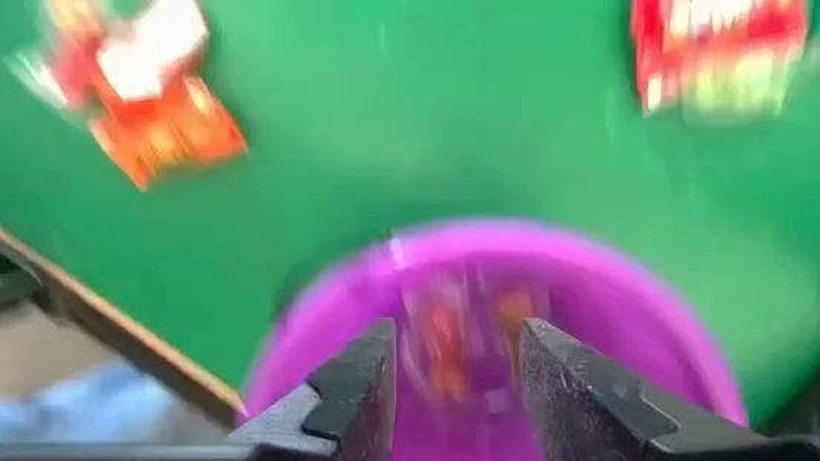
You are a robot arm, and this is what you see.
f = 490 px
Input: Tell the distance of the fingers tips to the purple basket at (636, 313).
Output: about 69 mm
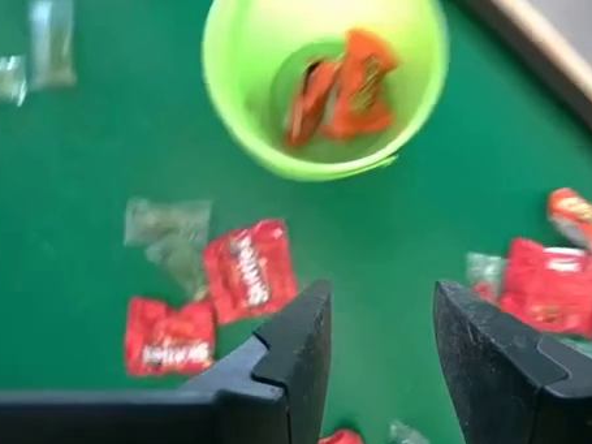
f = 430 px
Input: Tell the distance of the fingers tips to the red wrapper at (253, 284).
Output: about 279 mm
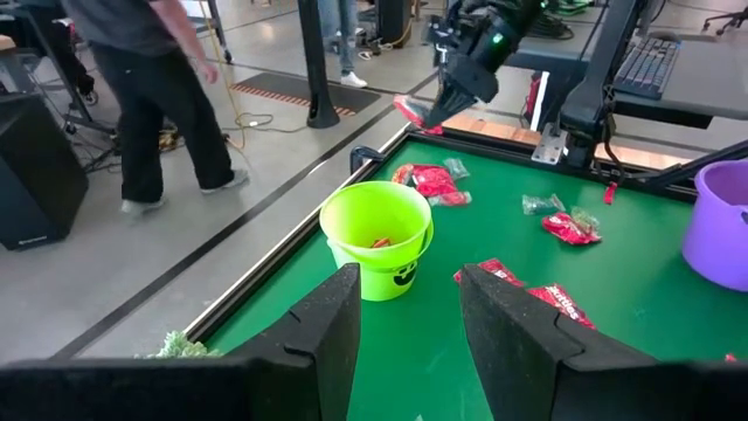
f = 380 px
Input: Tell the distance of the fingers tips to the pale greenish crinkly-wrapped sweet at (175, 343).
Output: about 312 mm
